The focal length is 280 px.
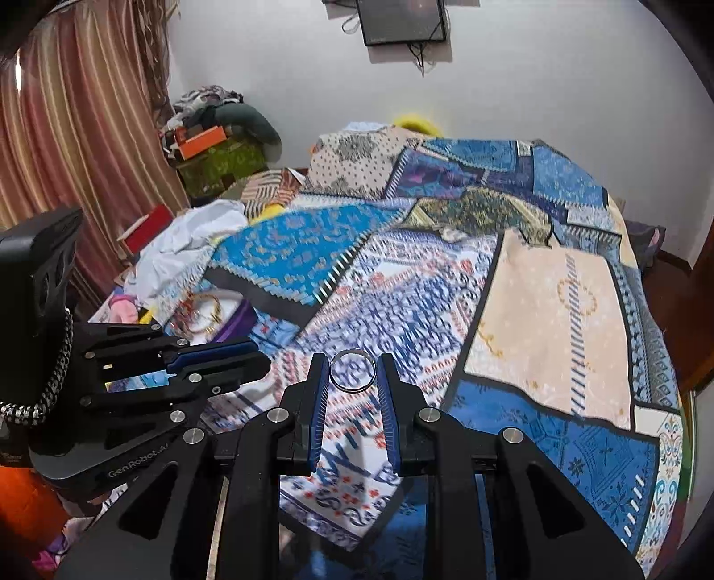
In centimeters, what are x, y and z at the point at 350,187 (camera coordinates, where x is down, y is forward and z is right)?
(-23.9, 58.0, 0.5)

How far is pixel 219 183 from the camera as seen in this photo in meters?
1.418

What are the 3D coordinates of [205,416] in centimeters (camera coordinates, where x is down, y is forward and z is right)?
(8.8, 16.7, -10.4)

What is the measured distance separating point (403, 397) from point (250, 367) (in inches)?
3.53

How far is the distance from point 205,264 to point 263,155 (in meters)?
1.596

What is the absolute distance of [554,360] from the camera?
0.563 feet

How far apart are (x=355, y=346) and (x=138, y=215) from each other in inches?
75.77

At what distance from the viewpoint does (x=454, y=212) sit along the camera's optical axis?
0.401 meters

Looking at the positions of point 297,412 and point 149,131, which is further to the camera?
point 149,131

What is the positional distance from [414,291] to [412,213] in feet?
0.805

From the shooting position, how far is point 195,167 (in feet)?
4.486

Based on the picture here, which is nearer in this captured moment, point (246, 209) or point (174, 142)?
point (246, 209)

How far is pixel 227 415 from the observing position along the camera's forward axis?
0.169 meters

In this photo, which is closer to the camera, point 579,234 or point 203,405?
point 203,405

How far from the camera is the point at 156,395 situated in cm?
9.7

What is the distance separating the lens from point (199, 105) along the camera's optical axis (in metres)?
1.196

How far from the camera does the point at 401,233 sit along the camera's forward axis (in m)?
0.341
